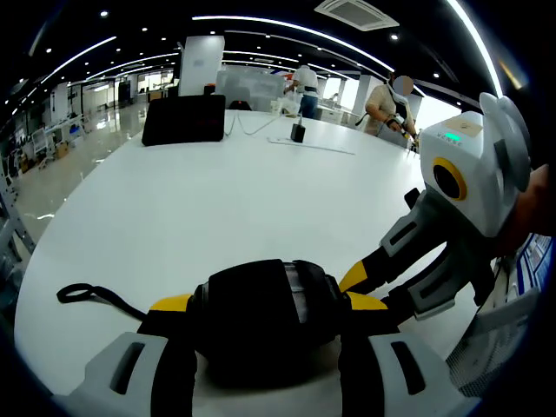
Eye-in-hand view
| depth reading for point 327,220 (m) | 0.263 |
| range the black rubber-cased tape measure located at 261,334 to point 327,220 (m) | 0.218 |
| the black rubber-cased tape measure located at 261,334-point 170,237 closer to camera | black rubber-cased tape measure located at 261,334 |
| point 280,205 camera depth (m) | 0.272 |
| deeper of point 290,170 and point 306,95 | point 306,95 |
